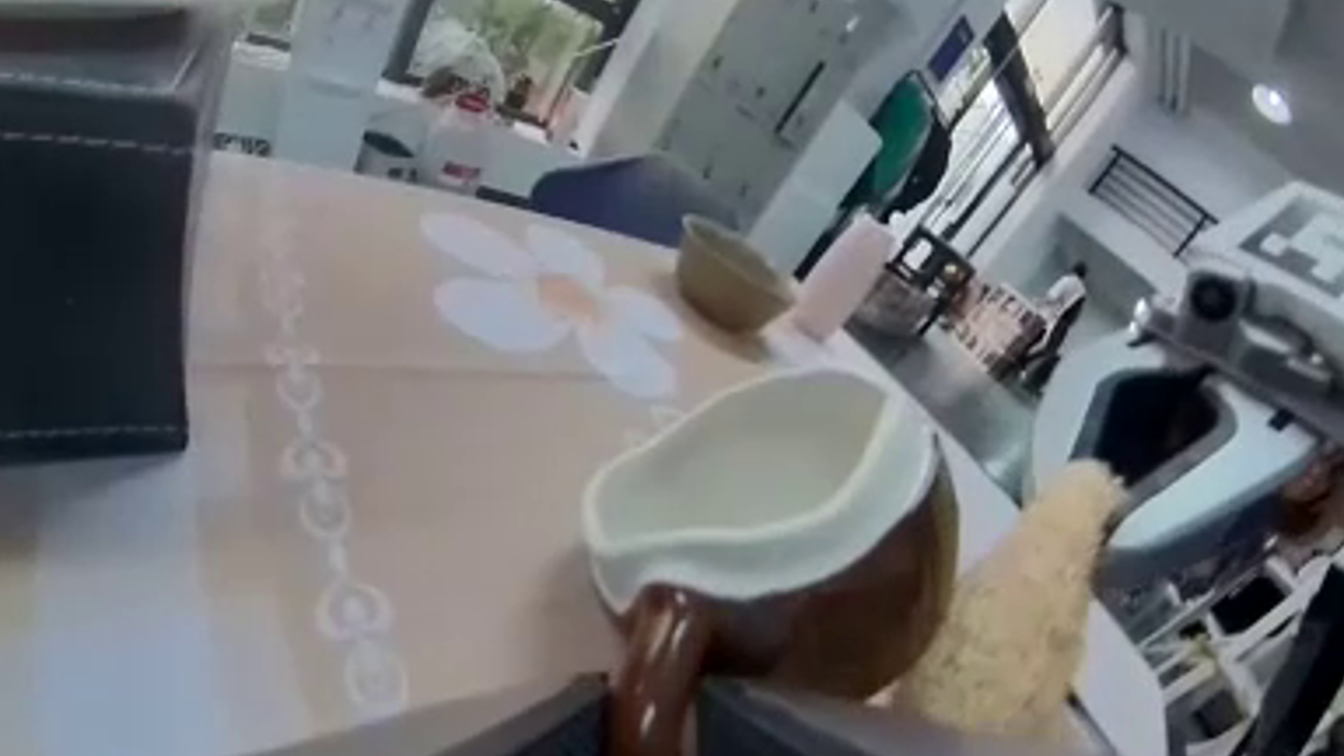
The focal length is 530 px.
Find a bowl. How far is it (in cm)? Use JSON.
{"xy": [726, 281], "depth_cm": 37.4}
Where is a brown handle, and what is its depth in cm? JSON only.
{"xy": [649, 708], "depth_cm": 9.9}
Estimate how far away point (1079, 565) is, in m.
0.113
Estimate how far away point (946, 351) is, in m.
3.636
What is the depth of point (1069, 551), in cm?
11.3
